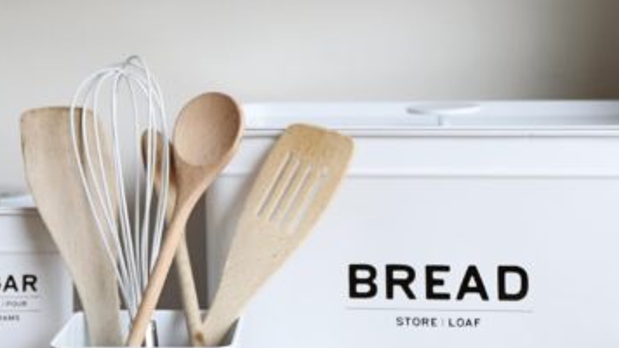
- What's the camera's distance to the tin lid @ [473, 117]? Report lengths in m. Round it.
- 1.96 metres
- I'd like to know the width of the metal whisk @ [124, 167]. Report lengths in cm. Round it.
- 6 centimetres
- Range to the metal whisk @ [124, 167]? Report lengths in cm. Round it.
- 200 centimetres
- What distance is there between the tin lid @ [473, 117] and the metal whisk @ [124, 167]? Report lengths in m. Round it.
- 0.26 metres
